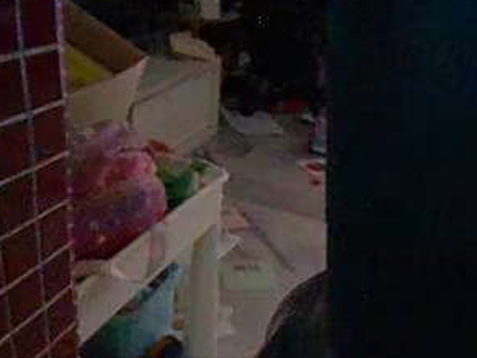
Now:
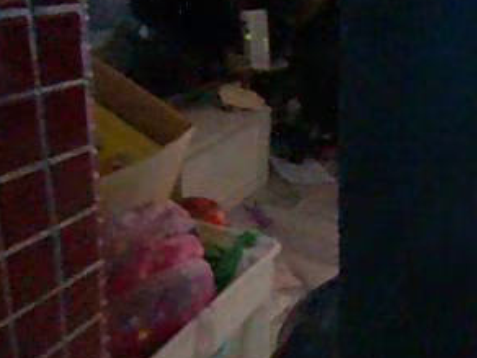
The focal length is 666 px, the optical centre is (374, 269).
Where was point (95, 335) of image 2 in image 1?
[61, 218]
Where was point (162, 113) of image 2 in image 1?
[114, 43]
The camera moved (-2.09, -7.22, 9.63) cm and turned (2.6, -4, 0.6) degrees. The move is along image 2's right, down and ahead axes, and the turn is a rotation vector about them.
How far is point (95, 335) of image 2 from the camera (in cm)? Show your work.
Same point in image 1: (61, 218)
Lens distortion: small
Corrected for the turn = (61, 218) rotated by (-2.6, 4, -0.6) degrees = (116, 252)
Disparity in y = 252 - 335 = -83 px
Pixels from centre = 252 - 269 = -17 px
Depth = (focal length * move down - pixels from centre * move ahead) / disparity = (666 * (-7.22) - (-17) * 9.63) / (-83) = (-4808.52 - (-163.71)) / (-83) = -4644.81 / (-83) = 56.0 cm
